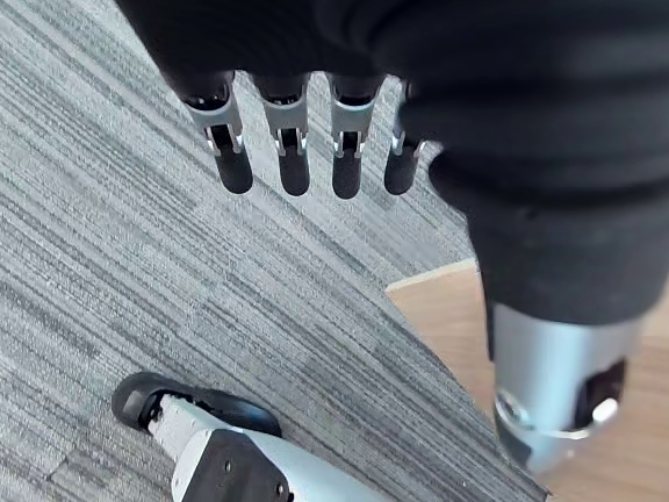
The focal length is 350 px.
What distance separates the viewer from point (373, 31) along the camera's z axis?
0.049 m

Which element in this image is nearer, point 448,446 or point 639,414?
point 639,414

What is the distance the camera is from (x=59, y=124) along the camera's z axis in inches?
17.18

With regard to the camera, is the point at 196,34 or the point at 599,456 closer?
the point at 196,34

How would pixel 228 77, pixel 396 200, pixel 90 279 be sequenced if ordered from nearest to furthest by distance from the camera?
pixel 228 77
pixel 90 279
pixel 396 200

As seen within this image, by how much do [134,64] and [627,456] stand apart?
725 millimetres

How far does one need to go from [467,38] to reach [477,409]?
1.966 ft

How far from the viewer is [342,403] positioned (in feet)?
1.540

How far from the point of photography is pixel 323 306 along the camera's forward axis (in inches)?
19.54

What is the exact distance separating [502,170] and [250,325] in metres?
0.445

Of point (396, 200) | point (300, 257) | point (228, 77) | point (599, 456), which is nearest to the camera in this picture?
point (228, 77)

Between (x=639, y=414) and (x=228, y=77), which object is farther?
(x=639, y=414)

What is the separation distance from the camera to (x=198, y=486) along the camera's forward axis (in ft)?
0.745

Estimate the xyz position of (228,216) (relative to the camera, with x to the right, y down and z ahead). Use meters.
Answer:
(-0.146, -0.047, 0.483)

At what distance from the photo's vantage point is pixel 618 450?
1.065ft

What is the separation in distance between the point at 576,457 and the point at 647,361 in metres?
0.211

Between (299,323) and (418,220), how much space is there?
0.269m

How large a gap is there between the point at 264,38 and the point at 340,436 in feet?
1.592

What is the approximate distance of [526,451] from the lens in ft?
0.195

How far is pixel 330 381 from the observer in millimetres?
472

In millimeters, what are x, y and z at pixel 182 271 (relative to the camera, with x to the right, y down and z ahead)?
(-191, 26, 445)

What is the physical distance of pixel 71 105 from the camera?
0.447 metres

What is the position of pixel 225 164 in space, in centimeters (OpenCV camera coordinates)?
(-4.7, -3.7, 15.3)
